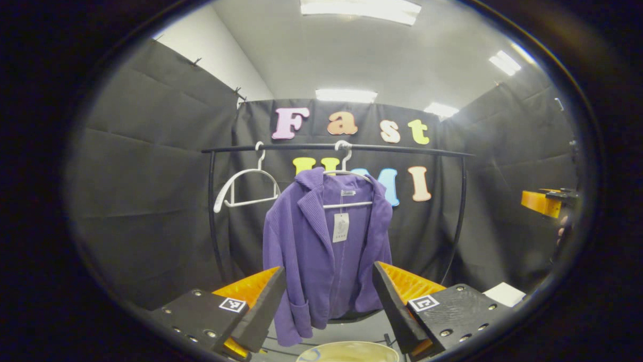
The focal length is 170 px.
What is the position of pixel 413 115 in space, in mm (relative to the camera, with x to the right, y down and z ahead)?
(876, -717, 1330)

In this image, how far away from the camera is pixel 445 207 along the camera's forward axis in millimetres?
1067

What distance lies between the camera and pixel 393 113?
1337mm

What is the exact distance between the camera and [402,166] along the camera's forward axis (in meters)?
1.21

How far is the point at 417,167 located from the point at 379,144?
370 millimetres

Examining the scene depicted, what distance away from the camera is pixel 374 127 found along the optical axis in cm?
130.1

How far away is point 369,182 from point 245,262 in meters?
1.05

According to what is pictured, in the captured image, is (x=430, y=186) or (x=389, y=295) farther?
(x=430, y=186)

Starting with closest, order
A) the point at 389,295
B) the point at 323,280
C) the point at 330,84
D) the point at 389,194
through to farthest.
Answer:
1. the point at 389,295
2. the point at 323,280
3. the point at 389,194
4. the point at 330,84

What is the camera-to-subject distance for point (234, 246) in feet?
3.23

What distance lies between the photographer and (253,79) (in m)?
2.11

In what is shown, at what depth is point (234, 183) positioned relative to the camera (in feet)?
3.57

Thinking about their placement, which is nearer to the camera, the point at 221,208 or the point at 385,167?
the point at 221,208

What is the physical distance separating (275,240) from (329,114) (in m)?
1.29

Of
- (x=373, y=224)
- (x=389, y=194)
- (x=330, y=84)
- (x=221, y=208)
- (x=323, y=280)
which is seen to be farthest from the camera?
(x=330, y=84)

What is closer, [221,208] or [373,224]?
[373,224]

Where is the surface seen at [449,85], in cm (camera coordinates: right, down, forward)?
(246.1, -211.3, 201.2)

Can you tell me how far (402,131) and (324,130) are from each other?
68.0 cm

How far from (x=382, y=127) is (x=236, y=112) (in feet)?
4.23

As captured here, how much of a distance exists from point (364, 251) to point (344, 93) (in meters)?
3.51

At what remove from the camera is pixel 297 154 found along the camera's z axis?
1.24 meters

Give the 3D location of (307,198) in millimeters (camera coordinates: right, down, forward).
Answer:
(-29, 40, 350)

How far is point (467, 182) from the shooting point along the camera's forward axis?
885mm
